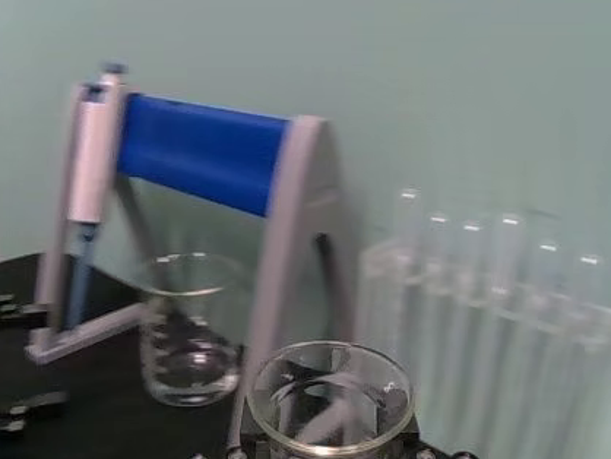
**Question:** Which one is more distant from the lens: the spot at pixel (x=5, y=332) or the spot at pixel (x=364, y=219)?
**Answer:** the spot at pixel (x=5, y=332)

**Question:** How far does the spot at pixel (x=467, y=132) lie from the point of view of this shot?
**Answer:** 403 mm

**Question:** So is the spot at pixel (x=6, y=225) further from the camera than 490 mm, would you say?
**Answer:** yes

